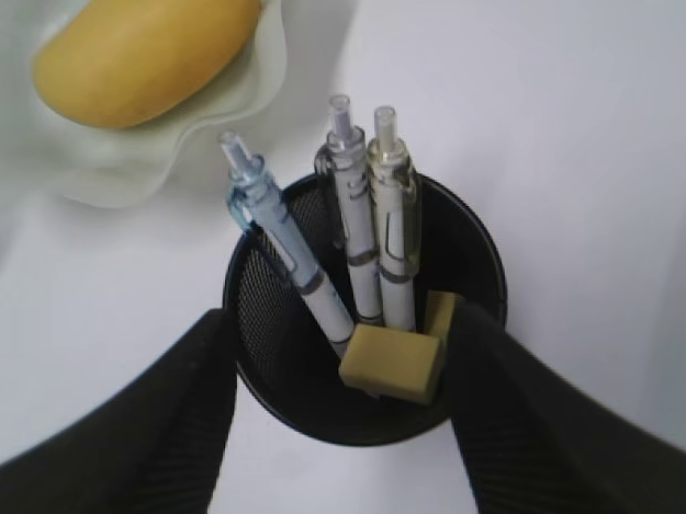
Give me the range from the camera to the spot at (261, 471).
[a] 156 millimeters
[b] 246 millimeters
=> b
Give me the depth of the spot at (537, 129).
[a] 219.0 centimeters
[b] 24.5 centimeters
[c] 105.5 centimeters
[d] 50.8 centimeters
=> b
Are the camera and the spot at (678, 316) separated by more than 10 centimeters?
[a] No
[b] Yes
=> b
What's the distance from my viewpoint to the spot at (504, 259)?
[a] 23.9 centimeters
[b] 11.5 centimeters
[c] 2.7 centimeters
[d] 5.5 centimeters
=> a
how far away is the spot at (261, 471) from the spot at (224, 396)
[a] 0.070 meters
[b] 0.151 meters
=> b
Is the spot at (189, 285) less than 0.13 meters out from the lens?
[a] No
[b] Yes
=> a
